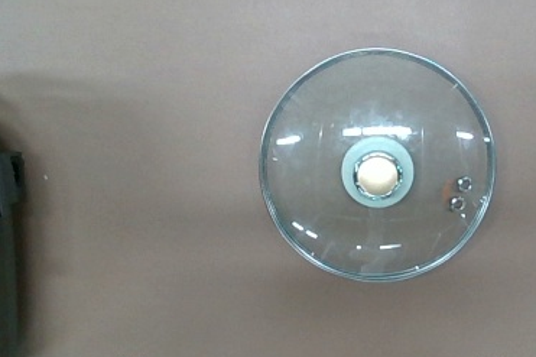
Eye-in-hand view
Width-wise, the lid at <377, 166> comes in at 0.237 metres.
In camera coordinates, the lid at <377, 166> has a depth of 0.514 metres.
